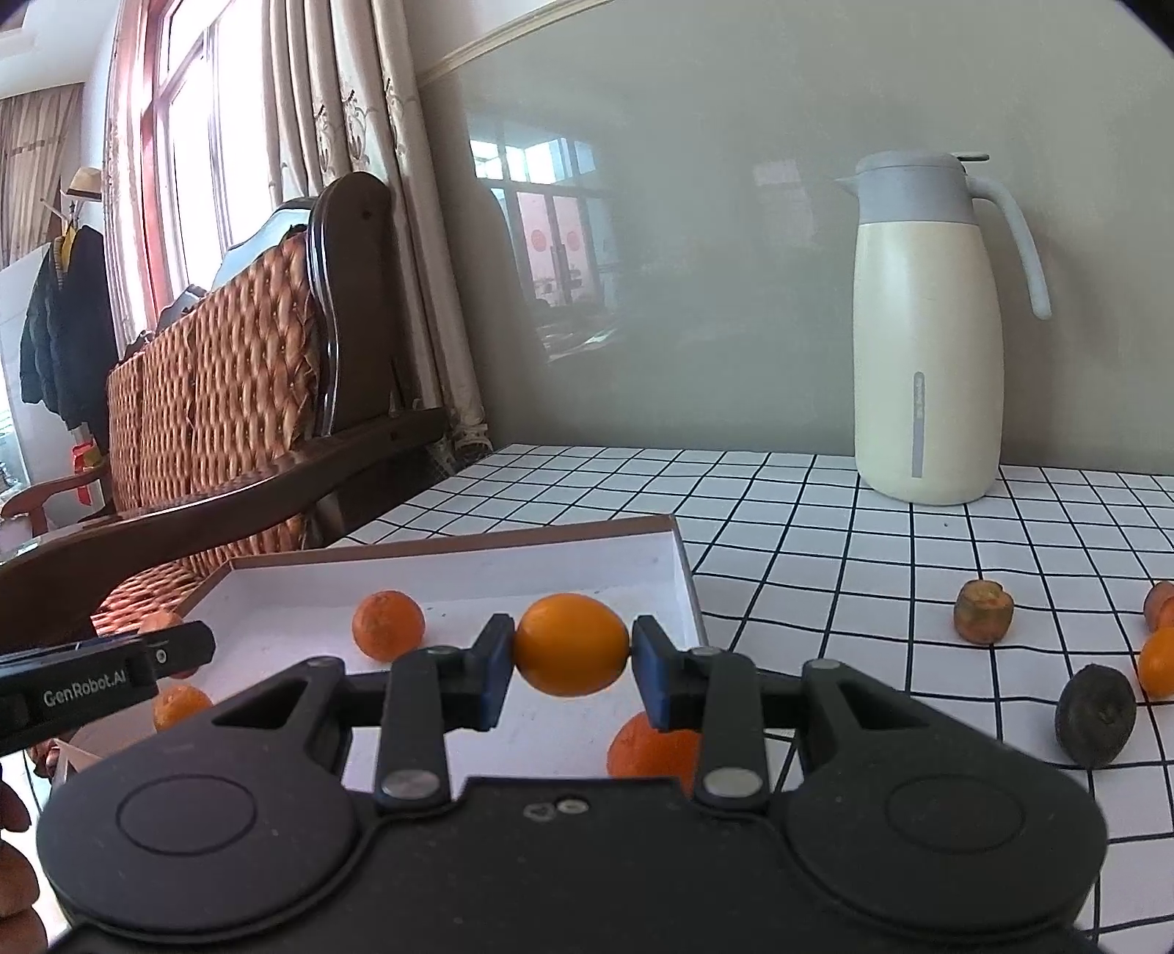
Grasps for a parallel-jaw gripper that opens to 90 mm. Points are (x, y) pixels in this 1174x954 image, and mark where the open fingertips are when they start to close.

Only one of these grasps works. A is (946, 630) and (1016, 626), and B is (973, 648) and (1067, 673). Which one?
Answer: A

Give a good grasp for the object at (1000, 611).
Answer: [[935, 611], [1026, 634]]

